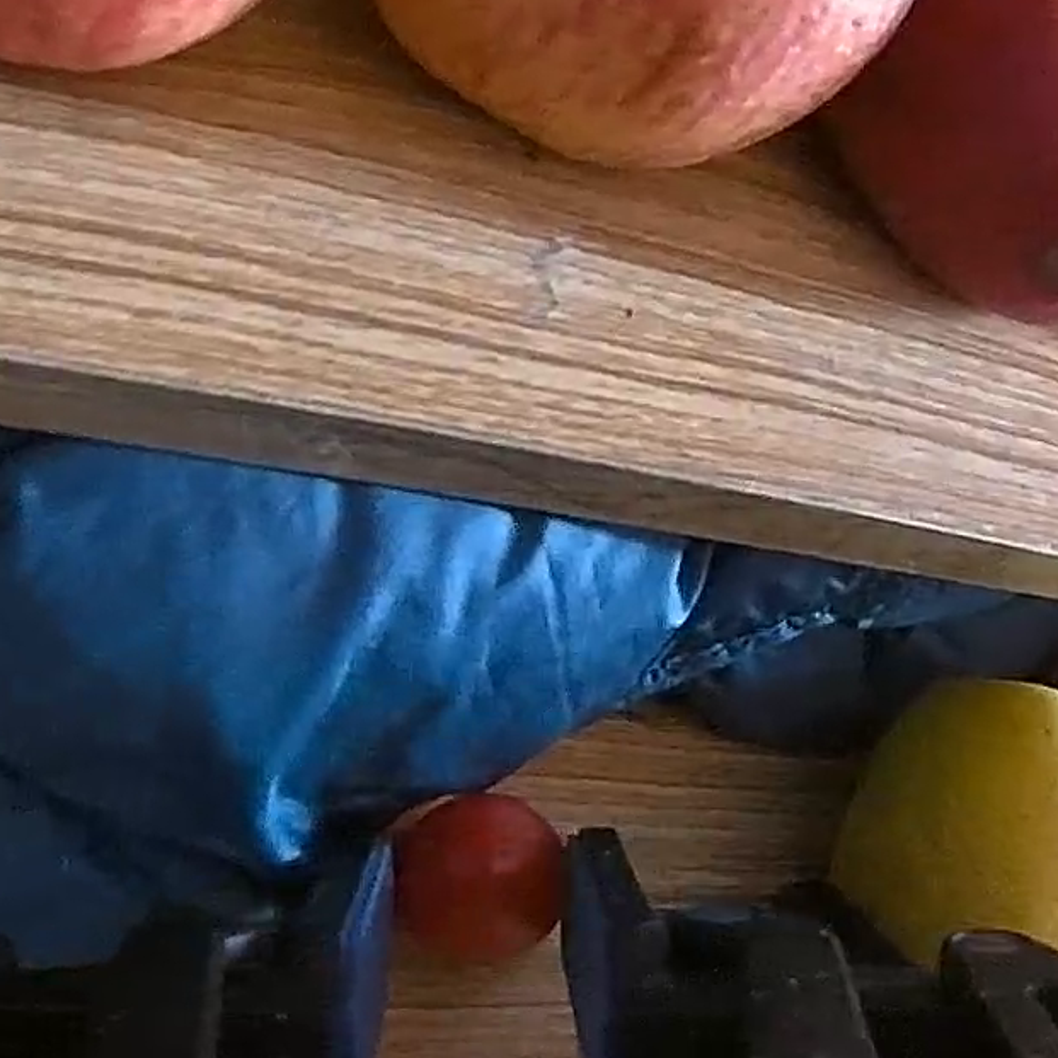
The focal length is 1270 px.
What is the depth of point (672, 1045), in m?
0.097
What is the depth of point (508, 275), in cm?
13.6
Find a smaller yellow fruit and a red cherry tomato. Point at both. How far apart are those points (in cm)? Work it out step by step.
Smaller yellow fruit: at (999, 810), depth ≈ 16.3 cm
Red cherry tomato: at (479, 864), depth ≈ 14.4 cm
Offset across the image ≈ 7.2 cm
Depth offset = 16.3 - 14.4 = 1.9 cm
Total distance = √(offset across the image² + depth offset²) = √(7.2² + 1.9²) = 7.4 cm
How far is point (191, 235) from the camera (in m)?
0.121
